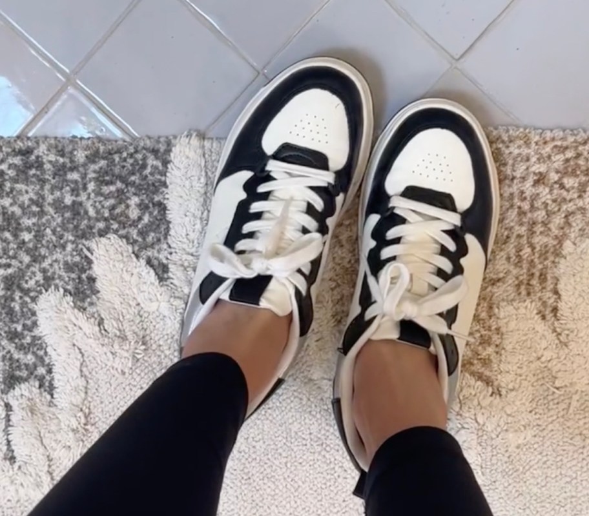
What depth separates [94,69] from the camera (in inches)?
31.4

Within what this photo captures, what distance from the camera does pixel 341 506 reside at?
818 mm

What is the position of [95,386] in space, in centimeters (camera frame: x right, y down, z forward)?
(-24, 15, 82)

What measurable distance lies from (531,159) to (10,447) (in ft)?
2.29

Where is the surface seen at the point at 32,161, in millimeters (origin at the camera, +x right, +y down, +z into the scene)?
(-306, -113, 798)

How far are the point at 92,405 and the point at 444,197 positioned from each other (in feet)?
1.58

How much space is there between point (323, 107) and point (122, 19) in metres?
0.25

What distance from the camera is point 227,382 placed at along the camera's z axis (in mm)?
595

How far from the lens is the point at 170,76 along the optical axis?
0.79 meters

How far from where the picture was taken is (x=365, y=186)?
0.80m

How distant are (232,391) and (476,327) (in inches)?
13.1

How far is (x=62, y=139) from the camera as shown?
2.62 ft

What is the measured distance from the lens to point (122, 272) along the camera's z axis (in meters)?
0.81

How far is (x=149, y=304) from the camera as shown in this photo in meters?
0.81

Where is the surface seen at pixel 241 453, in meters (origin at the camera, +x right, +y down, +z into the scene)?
(-0.06, 0.23, 0.82)

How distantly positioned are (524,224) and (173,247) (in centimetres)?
41

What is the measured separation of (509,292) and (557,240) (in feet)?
0.26

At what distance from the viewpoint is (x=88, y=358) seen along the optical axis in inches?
32.1
